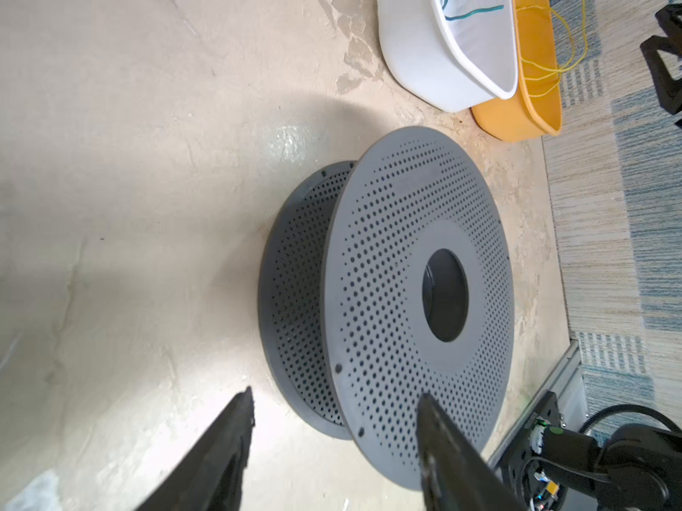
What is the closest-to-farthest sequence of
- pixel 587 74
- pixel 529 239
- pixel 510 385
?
pixel 510 385 < pixel 529 239 < pixel 587 74

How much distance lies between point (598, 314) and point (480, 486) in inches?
28.44

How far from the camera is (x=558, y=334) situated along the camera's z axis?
0.54m

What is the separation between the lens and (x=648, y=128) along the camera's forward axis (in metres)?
0.51

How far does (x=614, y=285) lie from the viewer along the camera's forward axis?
0.57m

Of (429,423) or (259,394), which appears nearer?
(429,423)

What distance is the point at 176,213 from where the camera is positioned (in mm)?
146

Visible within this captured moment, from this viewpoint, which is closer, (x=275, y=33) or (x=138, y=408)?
(x=138, y=408)

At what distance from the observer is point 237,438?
75 mm

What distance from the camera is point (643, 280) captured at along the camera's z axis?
1.766ft

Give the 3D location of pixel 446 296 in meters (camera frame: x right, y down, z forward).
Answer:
(0.078, 0.028, 0.217)

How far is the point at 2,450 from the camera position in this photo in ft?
0.34

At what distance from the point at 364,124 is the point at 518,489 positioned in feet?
1.38

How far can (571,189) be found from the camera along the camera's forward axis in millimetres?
598

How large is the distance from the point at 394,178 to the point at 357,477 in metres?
0.20

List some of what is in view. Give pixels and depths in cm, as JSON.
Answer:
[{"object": "perforated spool", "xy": [384, 265], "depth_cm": 14.5}]

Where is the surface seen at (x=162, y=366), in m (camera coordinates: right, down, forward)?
(-0.087, 0.050, 0.138)

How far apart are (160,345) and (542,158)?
68.5cm
